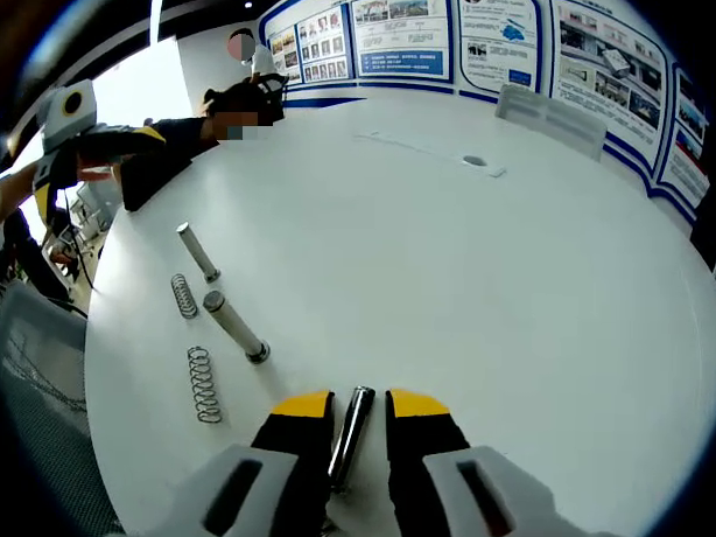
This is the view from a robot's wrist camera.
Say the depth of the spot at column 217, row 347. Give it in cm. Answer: 14.8 cm.
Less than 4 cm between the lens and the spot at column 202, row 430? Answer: No.
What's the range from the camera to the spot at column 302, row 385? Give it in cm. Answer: 12.8 cm.
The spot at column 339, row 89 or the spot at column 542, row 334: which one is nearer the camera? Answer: The spot at column 542, row 334.
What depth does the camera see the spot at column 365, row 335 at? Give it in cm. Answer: 14.8 cm.
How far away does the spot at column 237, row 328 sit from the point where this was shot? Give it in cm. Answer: 11.7 cm.
